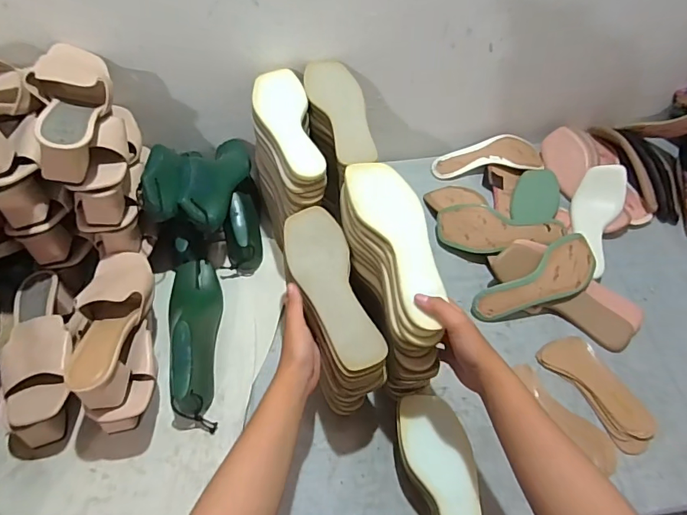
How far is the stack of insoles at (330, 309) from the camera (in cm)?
58.6
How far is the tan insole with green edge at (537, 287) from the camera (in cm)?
76.3
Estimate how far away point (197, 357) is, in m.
0.641
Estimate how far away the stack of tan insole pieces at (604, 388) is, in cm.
68.2
